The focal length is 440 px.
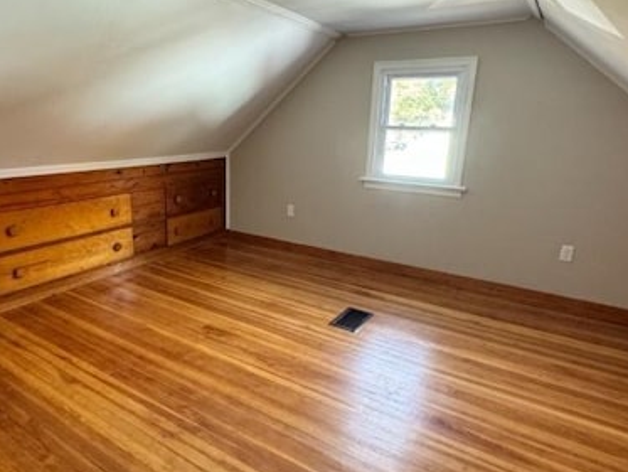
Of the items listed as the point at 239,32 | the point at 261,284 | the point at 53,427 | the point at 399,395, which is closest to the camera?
the point at 53,427

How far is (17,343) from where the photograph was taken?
94.4 inches

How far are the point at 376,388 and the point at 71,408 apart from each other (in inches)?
57.9

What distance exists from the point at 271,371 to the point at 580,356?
1803mm

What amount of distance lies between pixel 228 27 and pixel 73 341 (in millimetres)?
2101

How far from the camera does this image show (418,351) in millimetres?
2651

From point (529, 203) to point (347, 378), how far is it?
196 cm

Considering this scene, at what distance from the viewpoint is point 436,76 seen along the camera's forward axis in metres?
3.48

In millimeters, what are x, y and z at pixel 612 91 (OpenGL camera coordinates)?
(1858, 911, -2997)

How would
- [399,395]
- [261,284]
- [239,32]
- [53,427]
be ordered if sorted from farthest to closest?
[261,284]
[239,32]
[399,395]
[53,427]

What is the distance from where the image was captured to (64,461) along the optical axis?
1.62 m

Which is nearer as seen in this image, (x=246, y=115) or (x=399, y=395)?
(x=399, y=395)

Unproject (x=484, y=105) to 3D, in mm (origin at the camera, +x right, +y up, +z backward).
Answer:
(1208, 949, -3338)

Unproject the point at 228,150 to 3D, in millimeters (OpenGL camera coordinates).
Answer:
(-934, 898, -4545)

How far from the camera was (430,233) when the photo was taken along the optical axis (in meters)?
3.71

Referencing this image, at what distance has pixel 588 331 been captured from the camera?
3055mm

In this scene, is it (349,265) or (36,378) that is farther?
(349,265)

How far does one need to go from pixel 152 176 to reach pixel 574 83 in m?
3.28

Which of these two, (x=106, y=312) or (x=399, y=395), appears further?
(x=106, y=312)

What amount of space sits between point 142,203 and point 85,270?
2.52 feet

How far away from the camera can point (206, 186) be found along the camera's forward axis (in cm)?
441

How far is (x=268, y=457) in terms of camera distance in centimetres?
175

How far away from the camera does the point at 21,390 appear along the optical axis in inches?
78.7
